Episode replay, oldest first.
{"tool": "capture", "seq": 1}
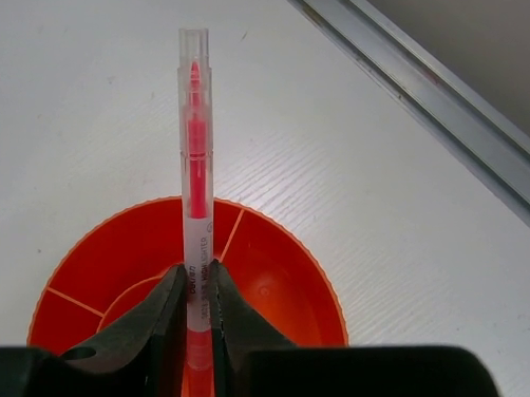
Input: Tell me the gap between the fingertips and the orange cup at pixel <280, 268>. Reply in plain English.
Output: It measures 2.8 in.
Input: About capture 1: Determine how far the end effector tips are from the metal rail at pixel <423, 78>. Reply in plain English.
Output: Distance is 11.3 in.
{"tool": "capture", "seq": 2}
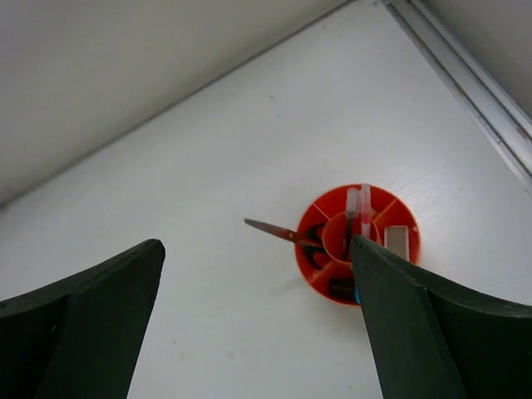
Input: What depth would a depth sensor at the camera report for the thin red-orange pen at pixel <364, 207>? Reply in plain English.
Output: Looks like 14.0 in.
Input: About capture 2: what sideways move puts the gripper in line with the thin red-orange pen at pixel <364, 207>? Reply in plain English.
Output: 4.4 in to the right to line up with the thin red-orange pen at pixel <364, 207>.
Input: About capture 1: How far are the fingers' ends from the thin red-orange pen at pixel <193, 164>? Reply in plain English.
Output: I estimate 1.7 in.
